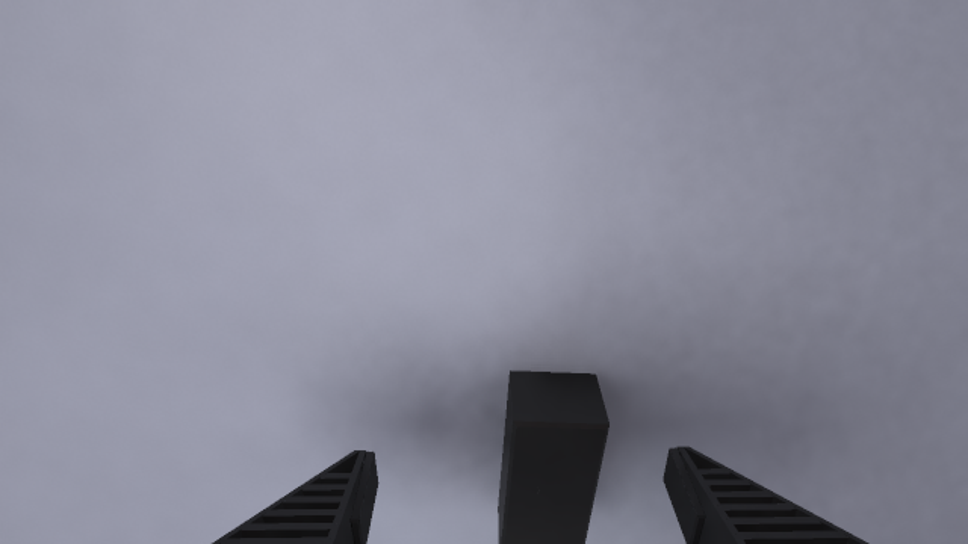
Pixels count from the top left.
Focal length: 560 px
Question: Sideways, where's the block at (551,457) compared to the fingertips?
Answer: right: 7 mm

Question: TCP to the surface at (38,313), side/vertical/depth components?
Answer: left: 128 mm / up: 35 mm / forward: 20 mm

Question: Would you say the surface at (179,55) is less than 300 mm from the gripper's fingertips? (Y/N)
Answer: Y

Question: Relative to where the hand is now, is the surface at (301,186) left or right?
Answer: left

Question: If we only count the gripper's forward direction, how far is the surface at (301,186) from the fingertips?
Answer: about 19 mm

